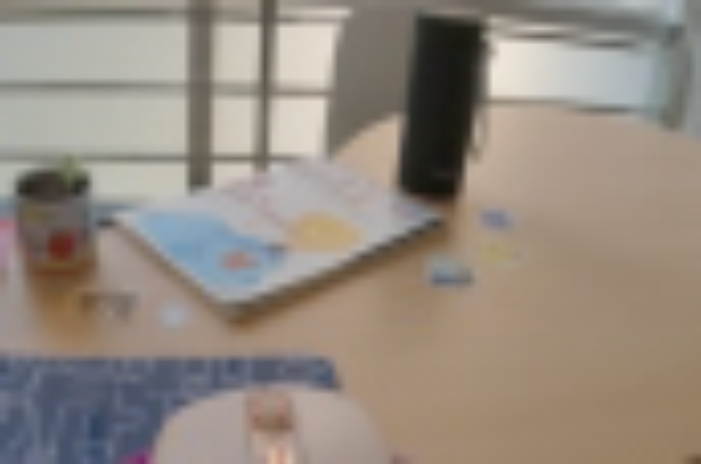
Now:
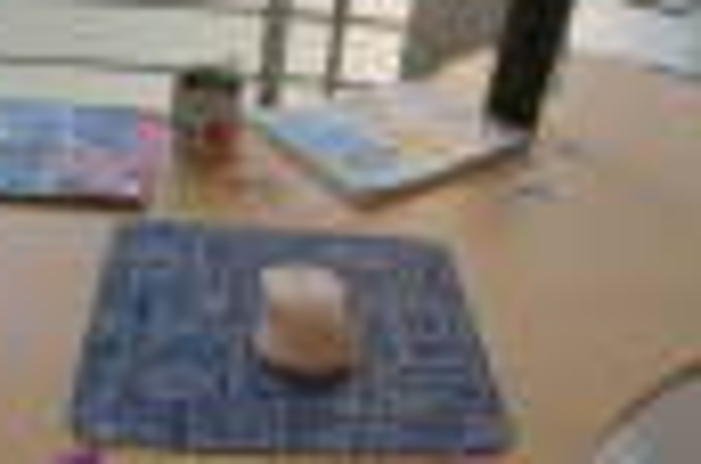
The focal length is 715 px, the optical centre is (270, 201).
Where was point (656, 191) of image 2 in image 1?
[601, 260]
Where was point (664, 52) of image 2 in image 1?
[614, 91]
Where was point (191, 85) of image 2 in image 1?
[31, 192]
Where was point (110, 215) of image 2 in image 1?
out of view
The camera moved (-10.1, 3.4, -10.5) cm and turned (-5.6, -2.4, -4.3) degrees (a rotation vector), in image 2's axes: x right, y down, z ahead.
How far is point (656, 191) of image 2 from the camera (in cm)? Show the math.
Same point in image 1: (601, 260)
Lens distortion: too large to triangulate
Depth by eye ≈ 79.8 cm
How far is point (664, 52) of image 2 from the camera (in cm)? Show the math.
Same point in image 1: (614, 91)
Lens distortion: too large to triangulate
Depth by eye ≈ 216.6 cm
